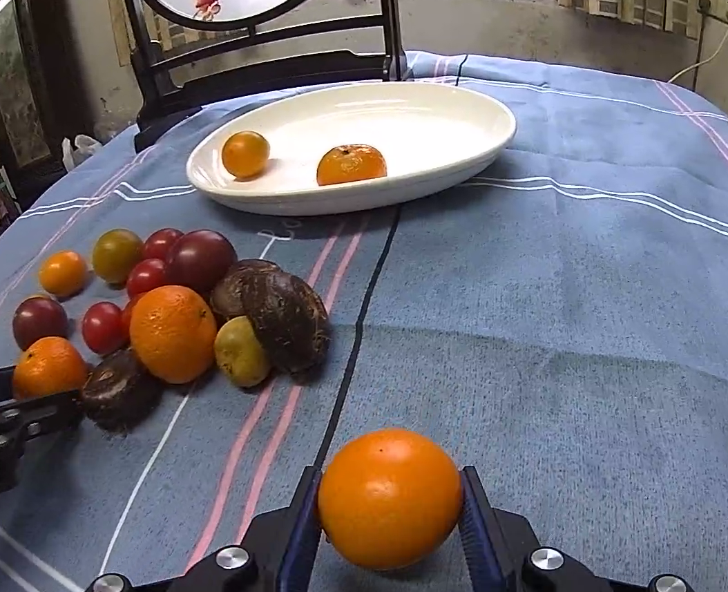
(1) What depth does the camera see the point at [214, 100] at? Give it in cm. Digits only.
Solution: 51.9
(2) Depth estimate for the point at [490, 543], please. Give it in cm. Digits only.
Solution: 7.4
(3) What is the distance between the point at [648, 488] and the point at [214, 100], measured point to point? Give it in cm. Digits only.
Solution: 61.1
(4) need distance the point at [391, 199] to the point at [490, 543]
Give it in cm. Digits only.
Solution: 20.0
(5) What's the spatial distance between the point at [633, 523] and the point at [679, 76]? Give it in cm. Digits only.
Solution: 120.3
